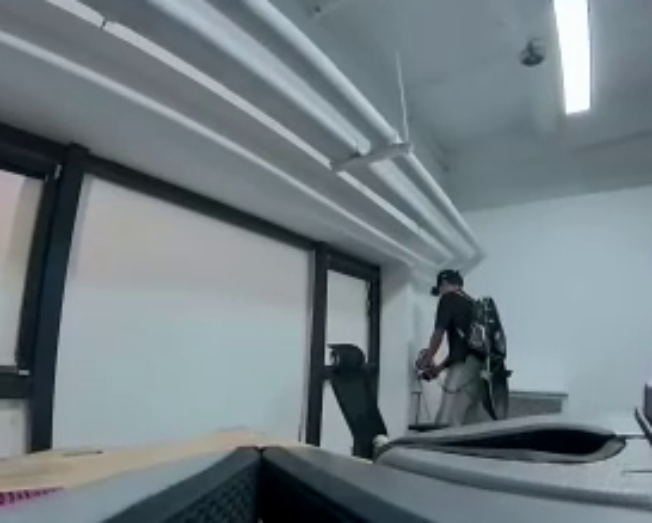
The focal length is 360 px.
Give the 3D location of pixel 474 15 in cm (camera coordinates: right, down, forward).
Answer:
(111.9, -176.1, 230.6)

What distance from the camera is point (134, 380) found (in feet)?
4.366

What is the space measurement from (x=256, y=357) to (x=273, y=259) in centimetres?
60.6

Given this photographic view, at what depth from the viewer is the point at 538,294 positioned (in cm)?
344.3

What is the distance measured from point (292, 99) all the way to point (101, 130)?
0.727 meters

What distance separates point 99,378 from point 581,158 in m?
4.570

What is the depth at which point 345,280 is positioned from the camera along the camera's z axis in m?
2.858

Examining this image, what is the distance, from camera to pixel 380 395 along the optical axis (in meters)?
3.029

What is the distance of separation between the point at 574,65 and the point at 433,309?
245.1 centimetres

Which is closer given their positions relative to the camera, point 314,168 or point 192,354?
point 192,354

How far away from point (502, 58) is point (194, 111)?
2.648 m

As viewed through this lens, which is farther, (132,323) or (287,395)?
(287,395)

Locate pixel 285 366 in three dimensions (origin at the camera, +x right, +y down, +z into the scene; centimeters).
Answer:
(-24.3, 65.9, 218.5)

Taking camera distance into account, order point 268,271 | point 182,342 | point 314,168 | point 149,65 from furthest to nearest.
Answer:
point 268,271
point 314,168
point 182,342
point 149,65

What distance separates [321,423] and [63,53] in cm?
242.7

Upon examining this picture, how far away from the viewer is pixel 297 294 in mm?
2352

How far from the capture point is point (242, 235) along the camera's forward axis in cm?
197.7

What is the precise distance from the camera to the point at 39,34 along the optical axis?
2.694ft

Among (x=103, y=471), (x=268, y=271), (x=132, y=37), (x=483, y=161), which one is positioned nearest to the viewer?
(x=103, y=471)

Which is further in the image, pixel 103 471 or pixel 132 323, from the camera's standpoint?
pixel 132 323

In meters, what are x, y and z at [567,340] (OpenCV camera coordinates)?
(2.332, 0.728, 3.198)

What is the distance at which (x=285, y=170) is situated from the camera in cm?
184.9

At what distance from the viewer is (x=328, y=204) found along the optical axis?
217.1 centimetres
